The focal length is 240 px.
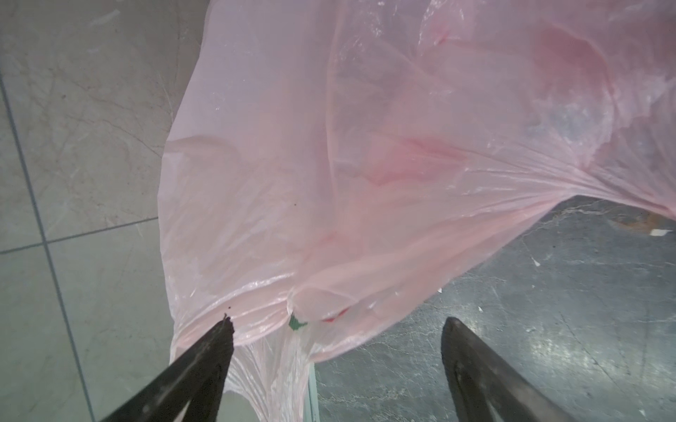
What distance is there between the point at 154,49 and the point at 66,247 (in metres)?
0.176

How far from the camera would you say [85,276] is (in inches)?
7.46

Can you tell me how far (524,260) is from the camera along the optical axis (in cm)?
17.0

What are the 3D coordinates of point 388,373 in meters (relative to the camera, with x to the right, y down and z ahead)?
(0.054, 0.171, 0.250)

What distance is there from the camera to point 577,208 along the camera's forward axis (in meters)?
0.151

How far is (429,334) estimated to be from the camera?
21.9 centimetres

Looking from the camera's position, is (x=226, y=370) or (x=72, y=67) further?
(x=72, y=67)

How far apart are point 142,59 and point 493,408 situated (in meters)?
0.321

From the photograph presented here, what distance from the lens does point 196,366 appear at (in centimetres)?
6.8

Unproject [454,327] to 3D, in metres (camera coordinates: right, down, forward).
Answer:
(0.041, 0.042, 0.083)

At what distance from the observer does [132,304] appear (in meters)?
0.216

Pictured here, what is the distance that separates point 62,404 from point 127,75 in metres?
0.253

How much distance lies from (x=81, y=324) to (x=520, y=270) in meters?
0.342

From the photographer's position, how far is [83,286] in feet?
0.619

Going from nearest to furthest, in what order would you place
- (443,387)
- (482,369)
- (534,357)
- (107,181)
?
(482,369), (534,357), (107,181), (443,387)

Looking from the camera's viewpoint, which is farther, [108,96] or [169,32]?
[169,32]

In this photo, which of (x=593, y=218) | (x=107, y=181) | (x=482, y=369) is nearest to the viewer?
(x=482, y=369)

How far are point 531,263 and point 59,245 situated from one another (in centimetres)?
34.8

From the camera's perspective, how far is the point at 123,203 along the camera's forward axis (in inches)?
8.21

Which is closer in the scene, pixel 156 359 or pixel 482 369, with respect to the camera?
pixel 482 369

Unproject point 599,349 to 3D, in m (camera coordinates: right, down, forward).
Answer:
(0.175, 0.093, 0.158)

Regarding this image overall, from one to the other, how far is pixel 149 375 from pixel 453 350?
0.287 metres

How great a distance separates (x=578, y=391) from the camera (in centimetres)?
16.8
